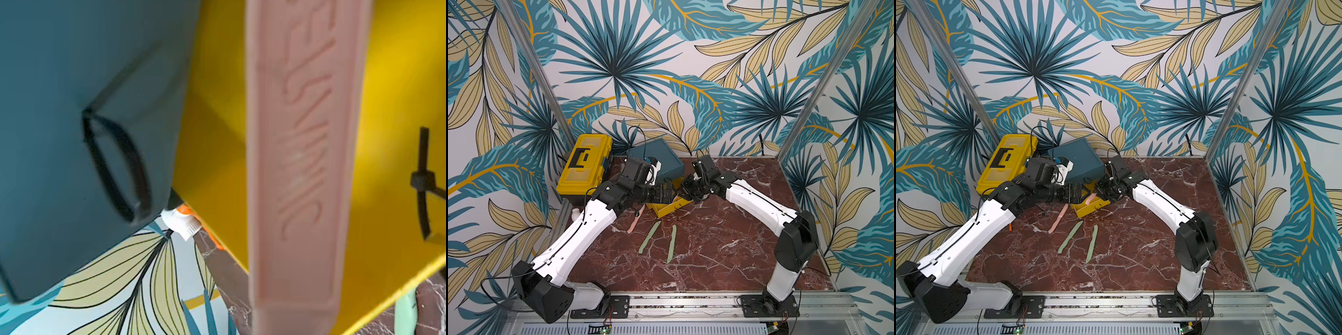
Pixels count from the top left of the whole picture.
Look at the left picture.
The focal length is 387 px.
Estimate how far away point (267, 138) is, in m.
0.067
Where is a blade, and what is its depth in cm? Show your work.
Position in the image: (301, 97)
Edge pixels: (246, 136), (355, 148)
Span in the image = √((355 - 246)² + (148 - 136)²) = 110 px
True span ≈ 1.9 cm
Depth = focal length × true span / span in the image = 387 × 1.9 / 110 = 6.7 cm
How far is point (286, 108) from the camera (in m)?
0.065
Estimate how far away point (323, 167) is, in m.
0.069
